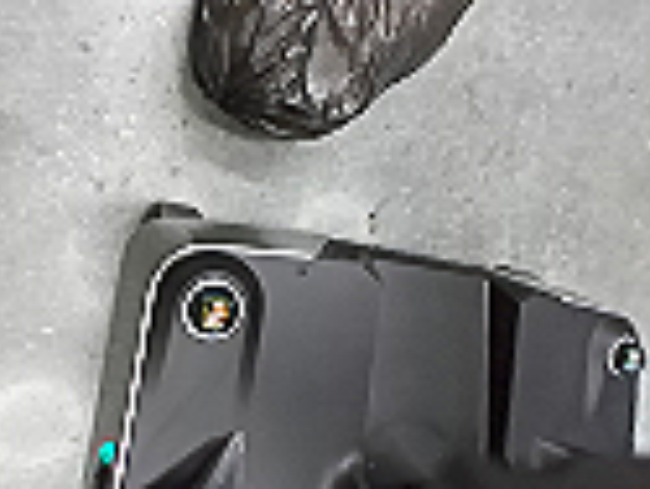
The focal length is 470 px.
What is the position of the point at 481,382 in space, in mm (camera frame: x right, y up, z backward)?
(192, -171, -592)

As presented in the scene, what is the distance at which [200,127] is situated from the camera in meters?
0.67

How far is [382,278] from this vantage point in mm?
552

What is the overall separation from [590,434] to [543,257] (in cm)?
43.8

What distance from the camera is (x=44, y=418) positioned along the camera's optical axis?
64.7cm

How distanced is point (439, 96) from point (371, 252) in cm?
40.7

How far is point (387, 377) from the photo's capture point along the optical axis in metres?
0.54

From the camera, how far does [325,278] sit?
467mm

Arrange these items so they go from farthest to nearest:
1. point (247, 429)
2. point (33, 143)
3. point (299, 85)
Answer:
point (33, 143) → point (299, 85) → point (247, 429)

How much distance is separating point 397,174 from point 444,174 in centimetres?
10.0

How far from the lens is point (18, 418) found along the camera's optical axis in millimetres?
635

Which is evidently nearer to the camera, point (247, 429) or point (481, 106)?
point (247, 429)

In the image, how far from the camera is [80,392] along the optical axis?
0.66 meters

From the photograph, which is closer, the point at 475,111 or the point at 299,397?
the point at 299,397

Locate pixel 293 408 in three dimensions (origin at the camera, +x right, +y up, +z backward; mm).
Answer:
(-30, -156, -449)

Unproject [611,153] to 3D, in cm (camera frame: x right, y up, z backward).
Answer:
(60.3, 19.3, -102.1)

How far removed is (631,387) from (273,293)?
0.53 m

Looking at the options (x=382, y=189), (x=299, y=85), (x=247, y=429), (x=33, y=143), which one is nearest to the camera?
(x=247, y=429)

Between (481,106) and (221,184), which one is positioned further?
(481,106)

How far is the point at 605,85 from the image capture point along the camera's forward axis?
99.6 cm

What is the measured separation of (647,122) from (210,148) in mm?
953

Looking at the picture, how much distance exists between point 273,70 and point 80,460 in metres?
0.60

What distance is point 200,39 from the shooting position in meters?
0.56
